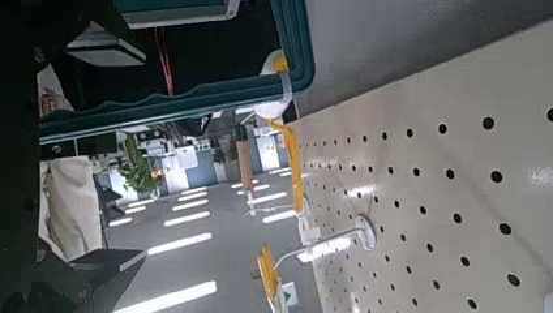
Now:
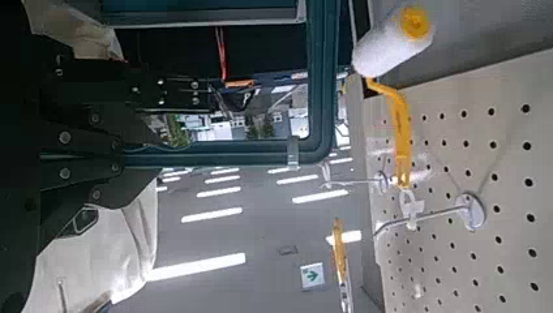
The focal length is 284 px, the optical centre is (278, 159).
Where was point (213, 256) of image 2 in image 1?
[182, 288]
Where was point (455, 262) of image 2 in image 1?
[364, 282]
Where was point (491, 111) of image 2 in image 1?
[364, 138]
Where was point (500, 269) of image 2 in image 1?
[392, 286]
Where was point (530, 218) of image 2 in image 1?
[402, 238]
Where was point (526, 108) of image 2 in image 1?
[385, 136]
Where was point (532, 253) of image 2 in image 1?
[409, 270]
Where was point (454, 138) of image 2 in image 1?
[346, 163]
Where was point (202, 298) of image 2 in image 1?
out of view
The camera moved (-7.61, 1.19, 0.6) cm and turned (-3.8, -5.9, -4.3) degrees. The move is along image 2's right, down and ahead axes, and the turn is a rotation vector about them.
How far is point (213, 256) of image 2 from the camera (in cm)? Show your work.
In image 1: (182, 288)
Lens distortion: small
Without the rotation = (182, 288) rotated by (3.8, 5.9, 4.3) degrees = (208, 257)
Shift in x = 208 - 213 = -5 px, too small to triangulate
Depth by eye ≈ 362.8 cm
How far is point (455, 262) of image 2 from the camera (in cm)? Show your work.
In image 1: (364, 282)
Lens distortion: small
Without the rotation = (364, 282) rotated by (3.8, 5.9, 4.3) degrees = (385, 271)
Shift in x = 385 - 455 = -70 px
Pixels from centre = 385 - 278 = 107 px
Depth = (focal length · move right - pixels from centre · move ahead) / shift = (284 · (-7.61) - 107 · 0.6) / (-70) = (-2161.24 - 64.2) / (-70) = -2225.44 / (-70) = 31.8 cm
